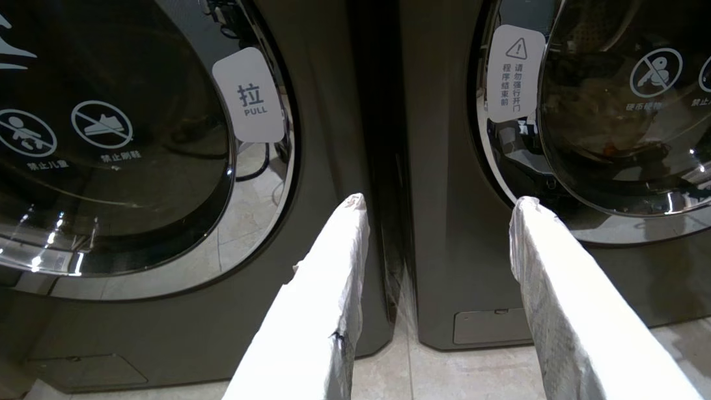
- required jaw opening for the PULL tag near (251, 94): 5.3 centimeters
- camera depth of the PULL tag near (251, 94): 41.9 centimeters
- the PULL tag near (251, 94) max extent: 9.4 centimeters
